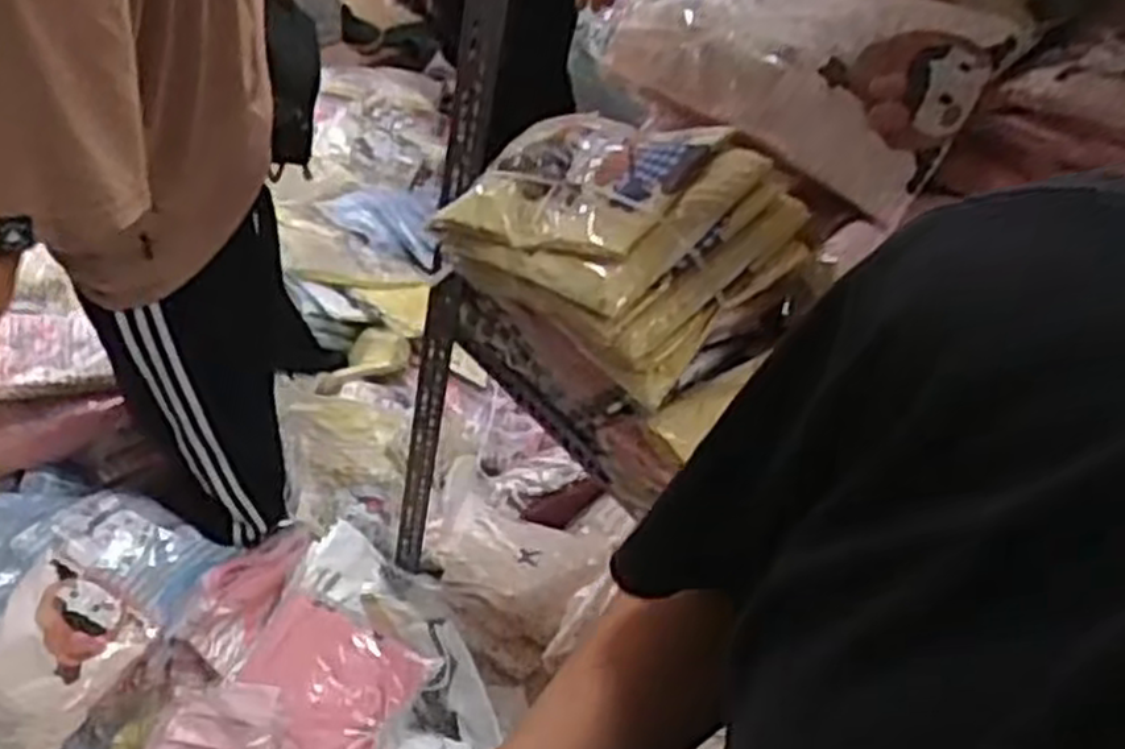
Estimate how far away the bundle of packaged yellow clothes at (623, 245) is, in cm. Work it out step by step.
Edge pixels: (527, 315), (726, 130)
Actual size ≈ 24.5 cm
Size in the image = √((726 − 527)² + (315 − 130)²) = 272 px
Focal length ≈ 1020 px
Distance = focal length × actual size / size in the image = 1020 × 24.5 / 272 = 91.9 cm
